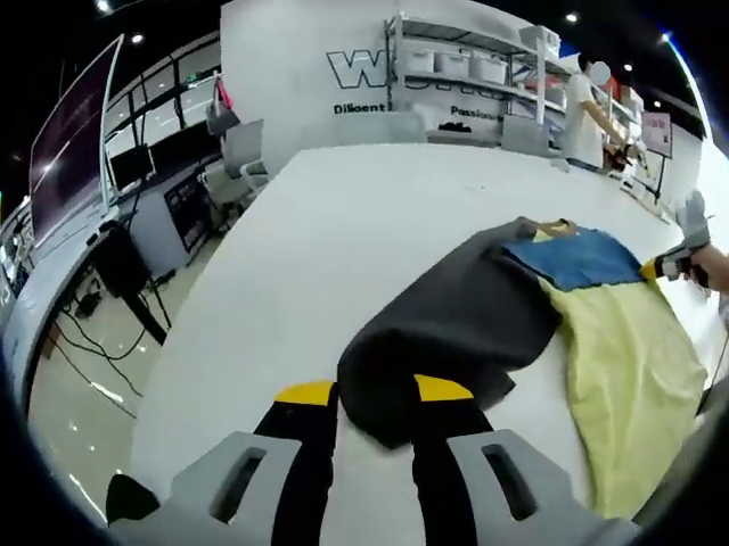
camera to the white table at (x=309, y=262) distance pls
Close to 27.4 cm.

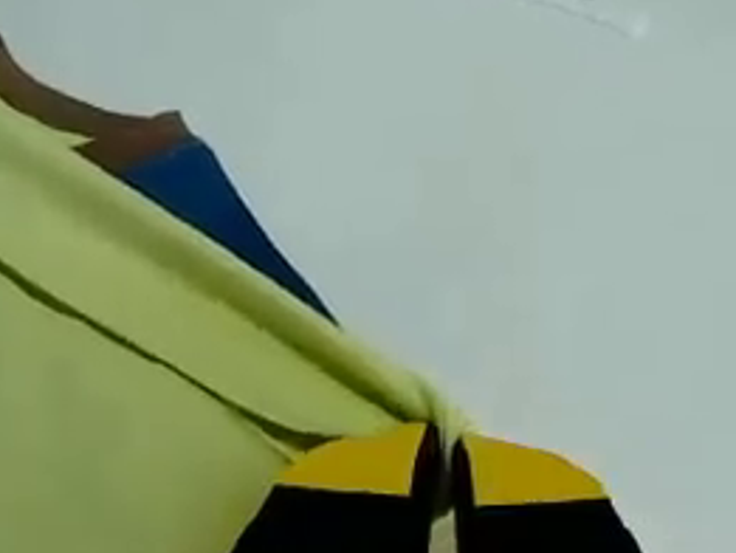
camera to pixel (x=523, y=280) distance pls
Close to 16.5 cm.

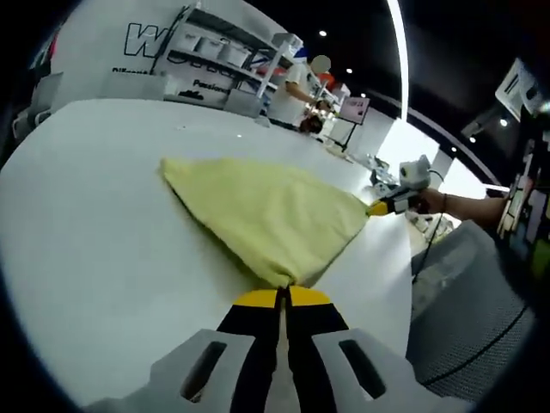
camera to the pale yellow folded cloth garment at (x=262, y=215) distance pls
Close to 19.5 cm.

